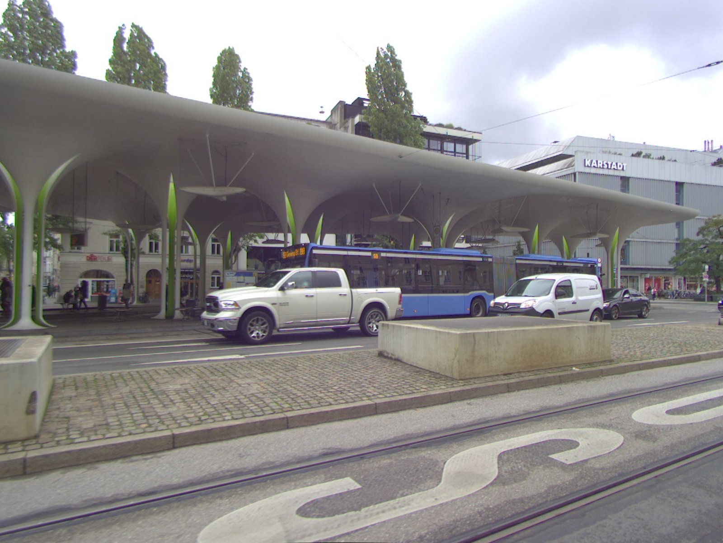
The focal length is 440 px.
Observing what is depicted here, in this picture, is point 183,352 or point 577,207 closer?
point 183,352

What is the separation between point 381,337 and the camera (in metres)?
7.82

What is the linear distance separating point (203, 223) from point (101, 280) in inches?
1126

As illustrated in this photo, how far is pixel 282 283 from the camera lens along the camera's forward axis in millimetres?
11910

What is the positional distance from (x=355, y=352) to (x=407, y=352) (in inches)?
44.1

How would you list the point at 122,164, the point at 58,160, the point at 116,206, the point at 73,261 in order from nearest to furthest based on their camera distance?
the point at 58,160
the point at 122,164
the point at 116,206
the point at 73,261

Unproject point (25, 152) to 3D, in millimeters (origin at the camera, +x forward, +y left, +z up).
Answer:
(13500, 10508, 3582)

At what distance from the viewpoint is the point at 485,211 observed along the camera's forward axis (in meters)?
32.7

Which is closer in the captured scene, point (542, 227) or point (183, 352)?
point (183, 352)

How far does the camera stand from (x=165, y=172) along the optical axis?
18.9m

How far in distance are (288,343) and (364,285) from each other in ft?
11.6

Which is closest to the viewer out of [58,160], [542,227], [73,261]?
[58,160]

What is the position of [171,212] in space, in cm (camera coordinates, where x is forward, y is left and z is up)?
(2078, 903, 266)

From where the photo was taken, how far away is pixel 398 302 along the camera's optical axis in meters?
13.7

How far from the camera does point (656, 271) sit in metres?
74.5

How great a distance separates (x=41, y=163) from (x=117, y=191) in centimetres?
1694

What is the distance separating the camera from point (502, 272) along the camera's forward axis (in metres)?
21.1

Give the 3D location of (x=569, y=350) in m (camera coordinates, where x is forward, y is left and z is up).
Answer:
(7.64, -3.49, -1.28)

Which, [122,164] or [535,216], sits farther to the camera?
[535,216]

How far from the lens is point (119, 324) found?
1411cm

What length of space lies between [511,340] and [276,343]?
5519 mm

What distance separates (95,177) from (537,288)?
88.1 ft

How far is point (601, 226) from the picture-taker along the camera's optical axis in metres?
34.4
